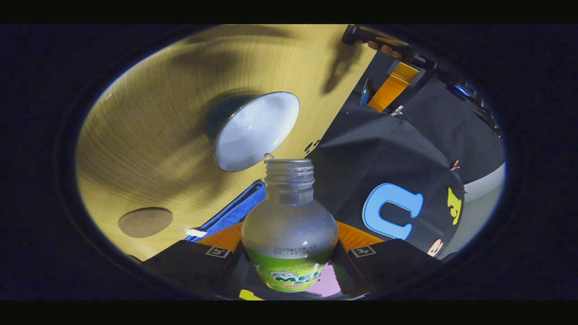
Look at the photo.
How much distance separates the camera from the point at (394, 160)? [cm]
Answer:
It's 50.9 centimeters away.
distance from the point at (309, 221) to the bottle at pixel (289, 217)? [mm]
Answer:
Looks like 13 millimeters.
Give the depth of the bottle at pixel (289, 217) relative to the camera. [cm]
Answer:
Looks like 8.5 centimeters.
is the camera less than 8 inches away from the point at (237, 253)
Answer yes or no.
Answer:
Yes
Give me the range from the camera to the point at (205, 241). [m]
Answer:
Somewhere near 0.090 meters.
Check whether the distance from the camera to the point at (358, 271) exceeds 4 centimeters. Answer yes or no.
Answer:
Yes
